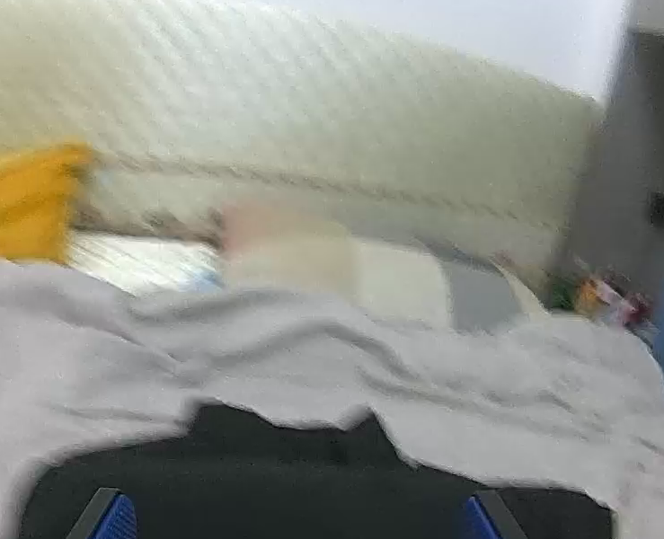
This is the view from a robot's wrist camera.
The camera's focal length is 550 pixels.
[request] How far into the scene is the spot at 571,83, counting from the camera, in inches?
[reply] 51.6 inches or so.
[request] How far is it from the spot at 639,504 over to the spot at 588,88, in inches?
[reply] roughly 43.0 inches
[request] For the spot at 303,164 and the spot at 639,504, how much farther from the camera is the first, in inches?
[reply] Roughly 21.6 inches farther from the camera.
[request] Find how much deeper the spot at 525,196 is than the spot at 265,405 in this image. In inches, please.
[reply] Roughly 24.9 inches.
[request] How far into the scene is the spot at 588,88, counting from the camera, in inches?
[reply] I'd estimate 51.9 inches.
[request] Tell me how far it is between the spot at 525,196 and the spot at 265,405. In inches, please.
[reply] Estimated: 36.0 inches.
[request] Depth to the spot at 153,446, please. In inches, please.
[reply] About 19.3 inches from the camera.
